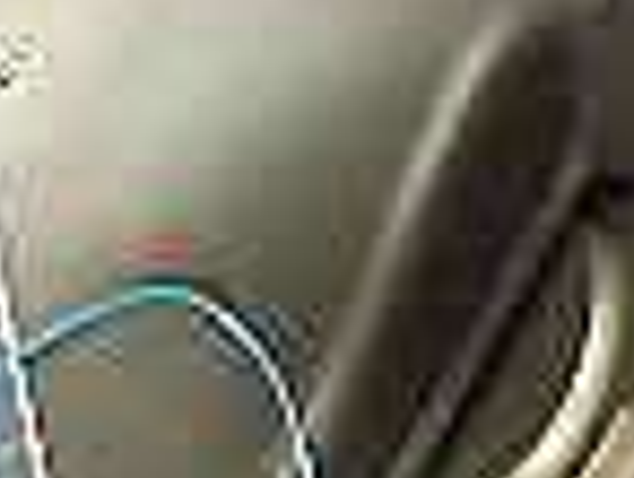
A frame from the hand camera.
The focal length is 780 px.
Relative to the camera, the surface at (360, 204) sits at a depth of 287 mm.
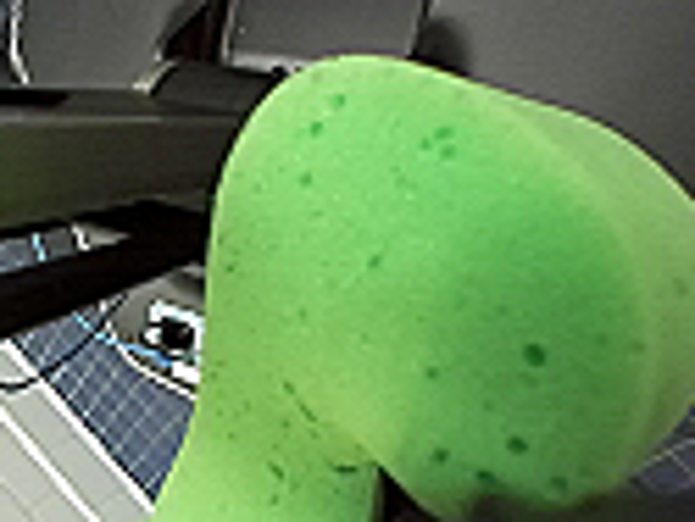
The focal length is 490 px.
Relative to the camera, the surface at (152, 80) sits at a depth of 349 mm.
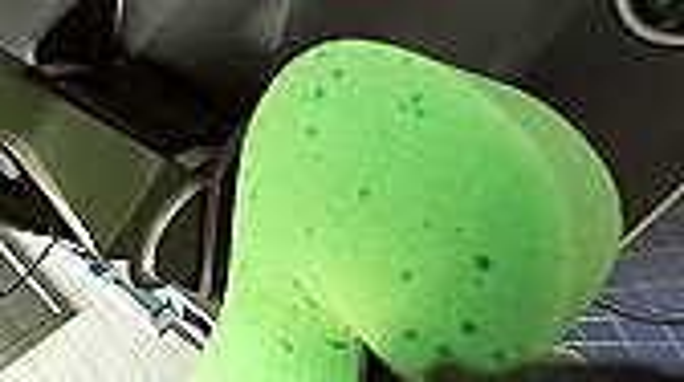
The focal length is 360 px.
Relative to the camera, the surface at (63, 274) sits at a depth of 885 mm.
